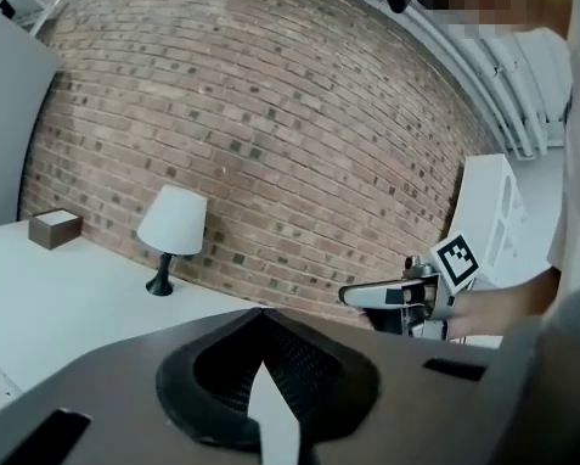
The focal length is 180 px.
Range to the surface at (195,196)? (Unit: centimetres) 49.1
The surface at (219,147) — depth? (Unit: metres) 0.602
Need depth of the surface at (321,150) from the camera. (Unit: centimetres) 71.0
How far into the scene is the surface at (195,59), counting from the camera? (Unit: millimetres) 486
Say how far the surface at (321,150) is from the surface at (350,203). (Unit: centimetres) 26.4
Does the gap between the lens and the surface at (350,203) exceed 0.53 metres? Yes.
